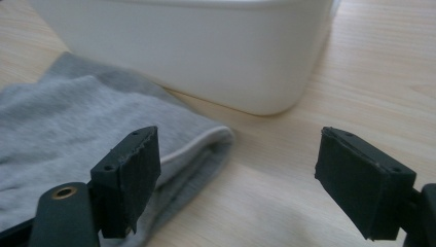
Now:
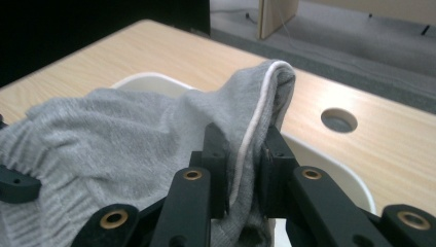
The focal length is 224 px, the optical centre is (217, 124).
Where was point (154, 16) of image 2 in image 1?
out of view
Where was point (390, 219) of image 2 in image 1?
on the gripper
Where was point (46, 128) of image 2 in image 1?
out of view
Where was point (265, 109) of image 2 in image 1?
moved
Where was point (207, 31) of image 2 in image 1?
out of view
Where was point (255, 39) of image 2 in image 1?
out of view
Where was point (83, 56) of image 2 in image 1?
out of view
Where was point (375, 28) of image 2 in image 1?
out of view
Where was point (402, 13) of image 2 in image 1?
out of view
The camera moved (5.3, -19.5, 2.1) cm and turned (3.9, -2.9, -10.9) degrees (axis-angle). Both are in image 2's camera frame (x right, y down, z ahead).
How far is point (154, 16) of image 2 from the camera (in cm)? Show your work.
In image 1: out of view, so can't triangulate
Depth by eye ~ 110.5 cm
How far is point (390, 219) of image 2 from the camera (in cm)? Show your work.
In image 1: it moves with the camera, so can't triangulate
Depth by eye ~ 5.4 cm
